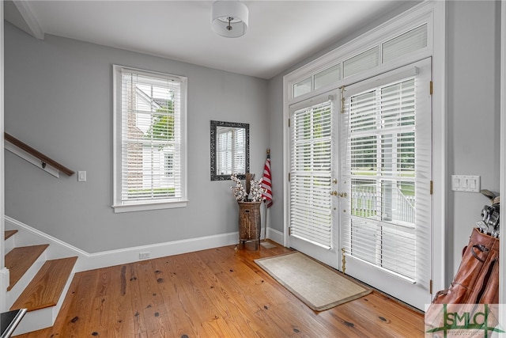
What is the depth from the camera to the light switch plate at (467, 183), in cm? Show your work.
Edges: (451, 183), (480, 184)
True size across the view ~ 21.8 cm
Apparent size = sqrt((480 - 451)**2 + (184 - 183)**2) = 29 px
Focal length ~ 240 px
Depth = focal length * true size / apparent size = 240 * 21.8 / 29 = 180.4 cm
